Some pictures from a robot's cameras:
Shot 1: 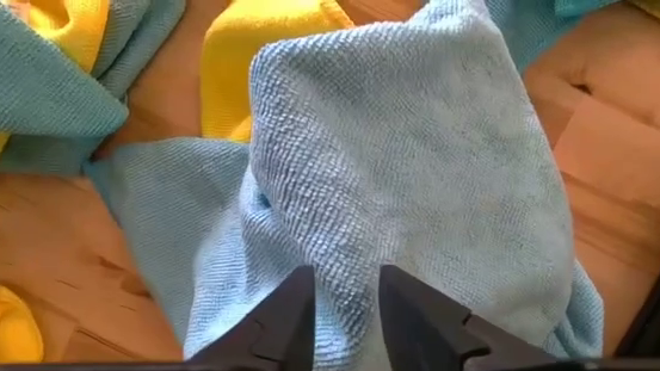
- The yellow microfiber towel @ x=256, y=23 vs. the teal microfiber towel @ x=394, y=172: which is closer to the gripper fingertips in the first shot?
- the teal microfiber towel
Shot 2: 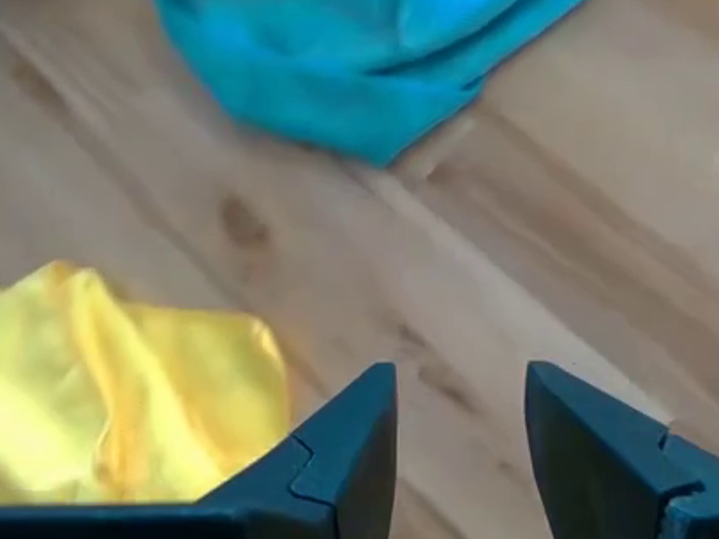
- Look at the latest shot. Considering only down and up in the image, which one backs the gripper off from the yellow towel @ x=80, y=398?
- up
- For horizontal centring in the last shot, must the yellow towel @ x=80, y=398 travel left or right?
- right
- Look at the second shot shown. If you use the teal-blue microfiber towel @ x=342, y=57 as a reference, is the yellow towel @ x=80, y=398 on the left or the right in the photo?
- left
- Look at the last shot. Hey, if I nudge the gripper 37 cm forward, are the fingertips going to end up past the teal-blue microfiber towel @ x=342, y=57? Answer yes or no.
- yes
